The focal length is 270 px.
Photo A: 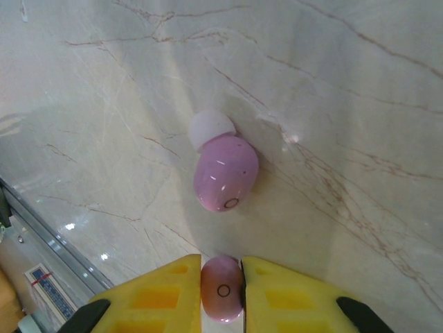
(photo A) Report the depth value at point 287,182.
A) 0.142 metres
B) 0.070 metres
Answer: B)
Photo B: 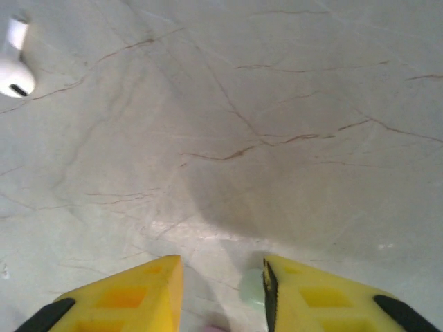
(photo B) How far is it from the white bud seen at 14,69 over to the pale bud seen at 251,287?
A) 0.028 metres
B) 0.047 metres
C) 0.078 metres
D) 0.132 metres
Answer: D)
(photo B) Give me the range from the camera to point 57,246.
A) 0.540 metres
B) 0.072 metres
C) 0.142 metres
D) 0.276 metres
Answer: C)
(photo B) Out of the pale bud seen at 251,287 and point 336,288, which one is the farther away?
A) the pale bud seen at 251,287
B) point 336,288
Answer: A)
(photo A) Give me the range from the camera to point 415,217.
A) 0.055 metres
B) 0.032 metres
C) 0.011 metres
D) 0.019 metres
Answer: A)
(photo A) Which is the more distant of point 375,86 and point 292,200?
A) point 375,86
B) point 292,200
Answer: B)
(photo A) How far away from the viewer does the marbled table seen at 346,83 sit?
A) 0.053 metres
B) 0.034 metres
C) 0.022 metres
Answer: A)
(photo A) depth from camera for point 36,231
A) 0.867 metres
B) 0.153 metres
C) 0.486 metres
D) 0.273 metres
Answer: D)
